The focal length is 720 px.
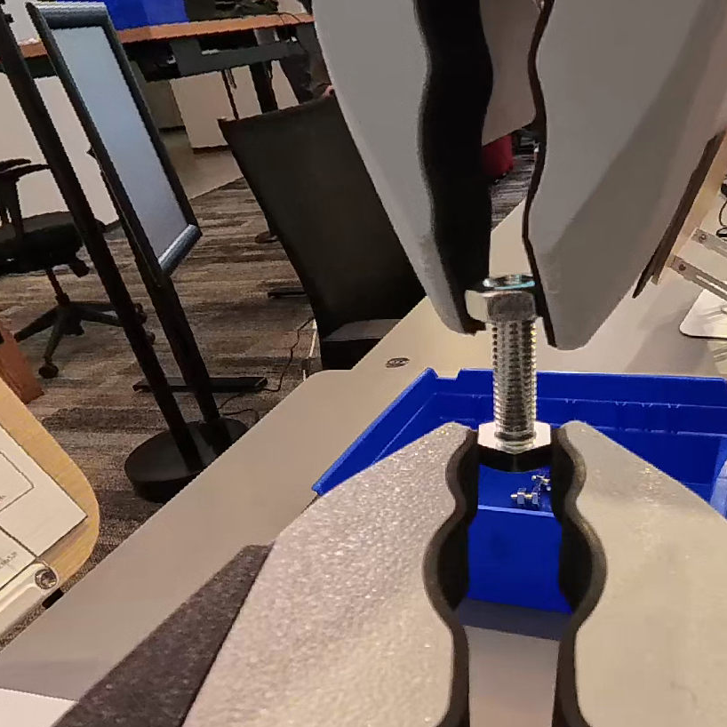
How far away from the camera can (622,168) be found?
99 mm

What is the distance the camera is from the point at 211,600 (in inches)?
3.48

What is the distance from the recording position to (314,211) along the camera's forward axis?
62.76 inches

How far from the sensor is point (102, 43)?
1103 mm

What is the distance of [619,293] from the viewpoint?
11.1 cm

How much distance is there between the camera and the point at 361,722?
6.9 centimetres

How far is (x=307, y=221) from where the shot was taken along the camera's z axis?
1.571 meters
